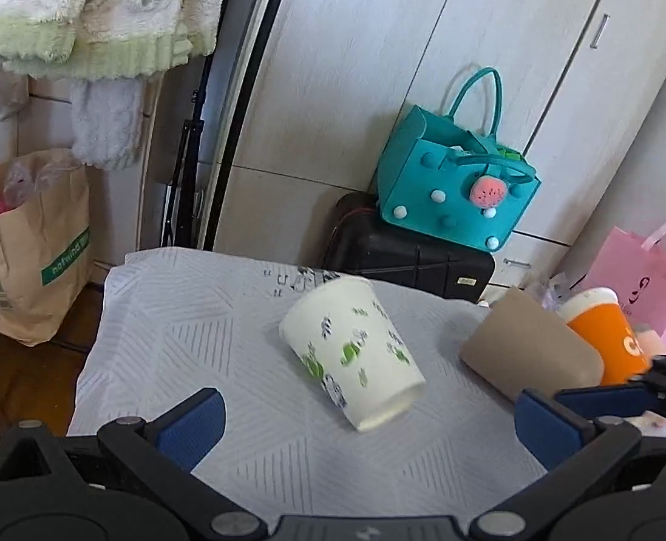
[request] Does the orange cup at 606,337 appear deeper in the image than the pink bag at 642,283?
[reply] no
[request] How far from the camera would you say the brown paper cup at 533,353 is? Answer in centimeters. Digits only.
[reply] 30.5
[request] Length of the straight line joining the brown paper cup at 533,353 and the brown paper bag at 26,252? Answer in centimeters. Digits only.
[reply] 83.7
[request] Depth estimate for the surface at 502,477, please. Answer in centimeters. Digits only.
[reply] 27.1
[request] Please tell me the depth of the brown paper bag at 26,252 as seen from the camera. Answer in centimeters. Digits only.
[reply] 71.1
[request] Can you tell me which is farther away, the teal bag at 451,186 or the white paper cup at 352,354?
[reply] teal bag
[request] When you look at this picture and think about how far things are from the camera, which would you say is nearer, the surface at 407,494 or the surface at 368,10?
[reply] surface at 407,494
